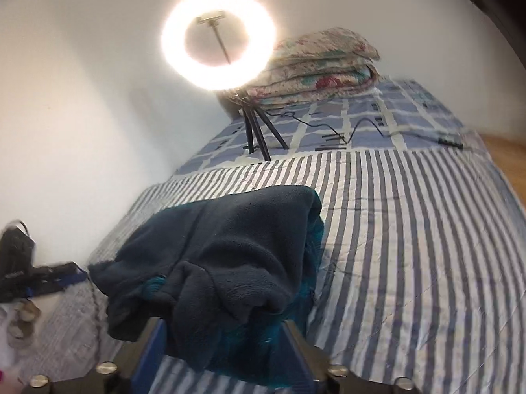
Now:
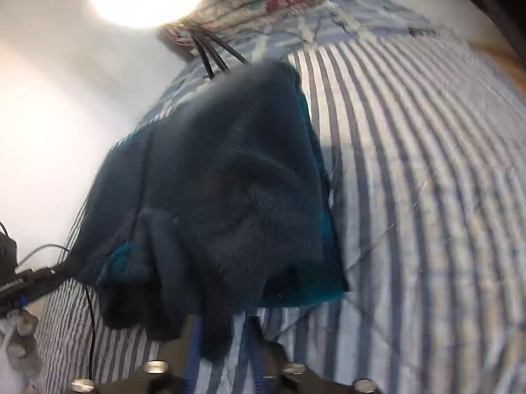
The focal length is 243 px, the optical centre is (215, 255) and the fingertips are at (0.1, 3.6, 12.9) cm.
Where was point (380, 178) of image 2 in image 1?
[355, 305]
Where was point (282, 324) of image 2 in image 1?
out of view
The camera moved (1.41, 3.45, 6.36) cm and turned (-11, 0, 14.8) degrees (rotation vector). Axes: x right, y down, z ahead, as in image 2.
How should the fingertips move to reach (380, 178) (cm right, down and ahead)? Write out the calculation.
Match in image 1: (355, 305)
Lens distortion: too large to triangulate
Depth ≈ 16.0 cm
Right of the camera ≈ 13.6 cm
Down from the camera ≈ -6.4 cm
From the fingertips = (right, down, depth) - fingertips = (13.6, -6.4, 16.0) - (0.1, 3.6, 12.9) = (13.5, -10.0, 3.1) cm
Would the fingertips close on that exact spot? no
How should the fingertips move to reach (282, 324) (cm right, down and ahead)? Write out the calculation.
Match in image 1: out of view, so can't triangulate
Depth ≈ 16.5 cm
Right of the camera ≈ 4.8 cm
Down from the camera ≈ 5.0 cm
From the fingertips = (right, down, depth) - fingertips = (4.8, 5.0, 16.5) - (0.1, 3.6, 12.9) = (4.7, 1.4, 3.6) cm
Would the fingertips close on that exact spot? no
